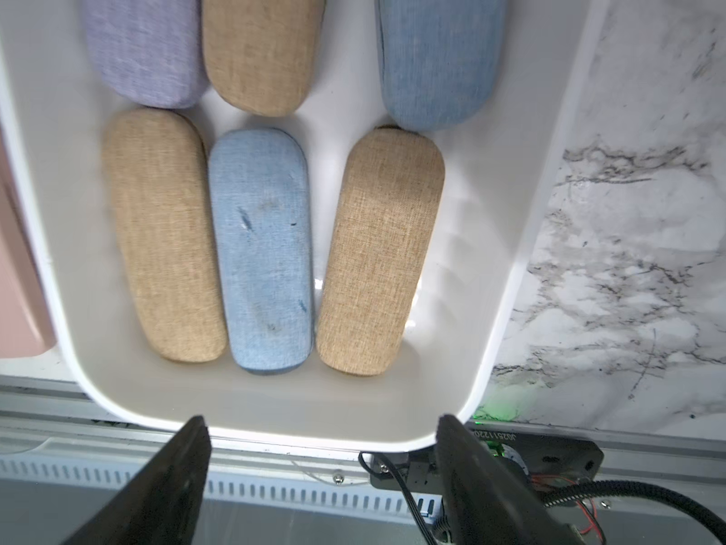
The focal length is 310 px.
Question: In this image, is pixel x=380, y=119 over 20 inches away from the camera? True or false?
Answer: False

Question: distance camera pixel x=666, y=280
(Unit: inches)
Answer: 10.3

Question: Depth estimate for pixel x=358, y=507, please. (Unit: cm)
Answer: 31.9

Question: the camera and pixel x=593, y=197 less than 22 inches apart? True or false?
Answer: True

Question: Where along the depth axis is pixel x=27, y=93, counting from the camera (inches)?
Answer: 4.7

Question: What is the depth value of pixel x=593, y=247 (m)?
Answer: 0.248

